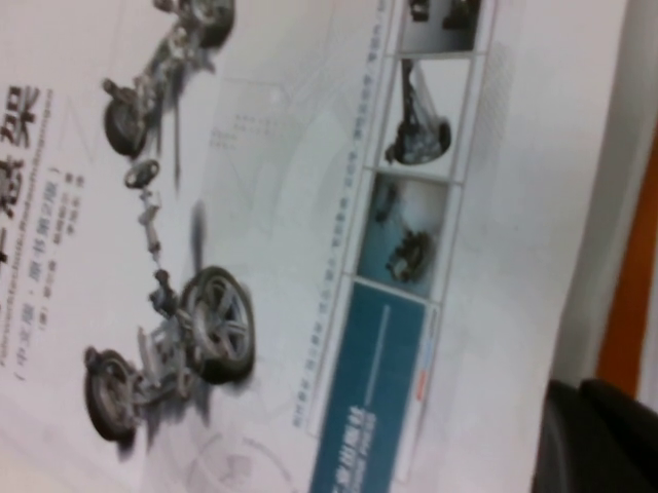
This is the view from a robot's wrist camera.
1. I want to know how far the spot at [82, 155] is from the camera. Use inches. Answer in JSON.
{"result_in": 8.4}
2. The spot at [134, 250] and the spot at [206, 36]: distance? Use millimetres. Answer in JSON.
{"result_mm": 69}
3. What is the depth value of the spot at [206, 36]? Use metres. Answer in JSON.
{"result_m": 0.182}
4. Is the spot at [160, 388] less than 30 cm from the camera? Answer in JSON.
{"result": true}
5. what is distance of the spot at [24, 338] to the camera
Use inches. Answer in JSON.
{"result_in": 9.1}
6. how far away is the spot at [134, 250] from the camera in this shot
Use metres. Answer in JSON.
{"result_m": 0.198}
